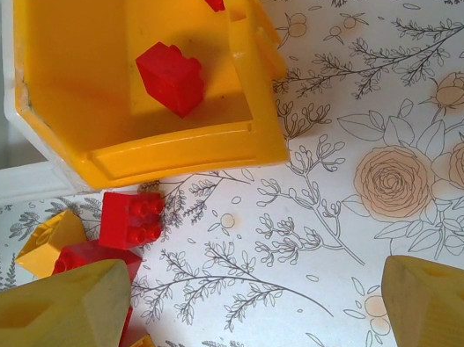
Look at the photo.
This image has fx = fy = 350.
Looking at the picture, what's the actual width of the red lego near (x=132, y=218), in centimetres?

Maybe 3.8 cm.

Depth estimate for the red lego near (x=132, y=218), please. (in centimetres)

Looks like 19.9 cm.

